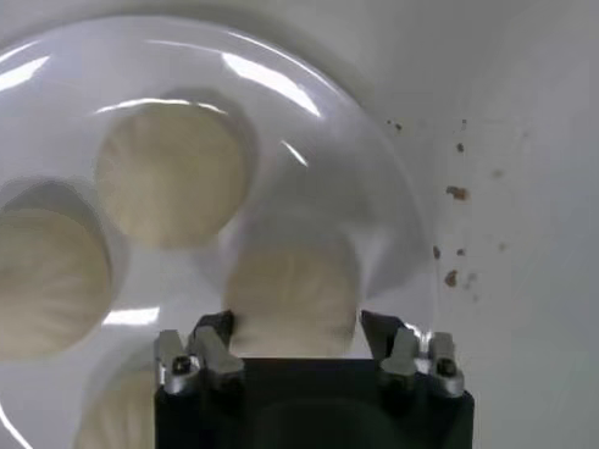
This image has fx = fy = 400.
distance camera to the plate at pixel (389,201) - 23.6 cm
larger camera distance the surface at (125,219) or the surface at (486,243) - The surface at (486,243)
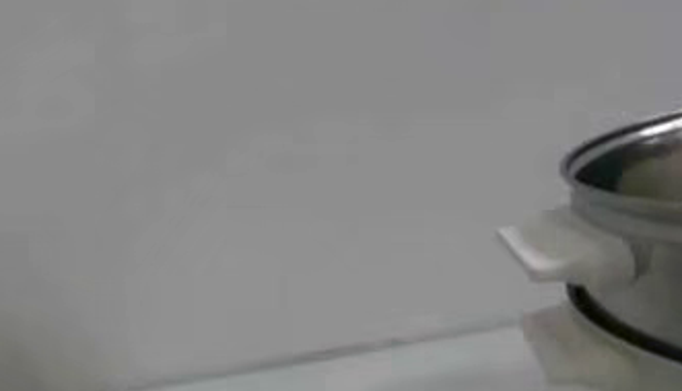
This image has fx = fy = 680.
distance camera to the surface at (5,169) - 67.8 cm
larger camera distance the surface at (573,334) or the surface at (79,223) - The surface at (79,223)
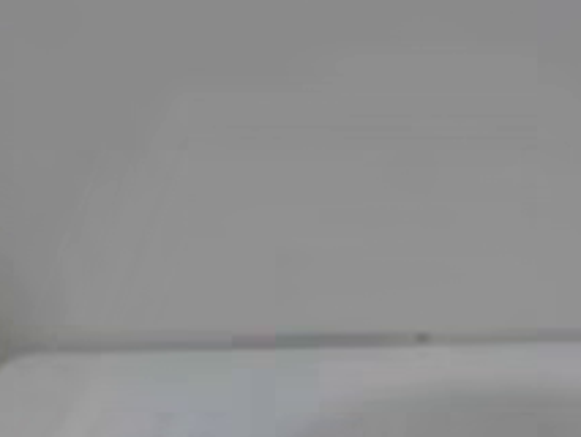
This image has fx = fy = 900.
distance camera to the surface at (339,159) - 68.1 cm
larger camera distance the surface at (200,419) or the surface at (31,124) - The surface at (31,124)
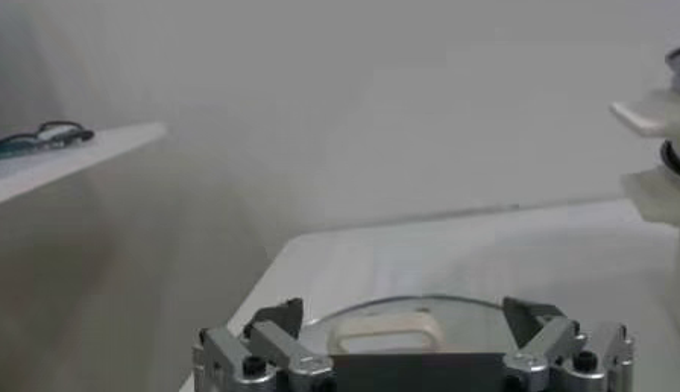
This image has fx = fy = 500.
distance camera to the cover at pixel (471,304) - 48.5 cm
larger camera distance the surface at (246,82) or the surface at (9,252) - The surface at (9,252)
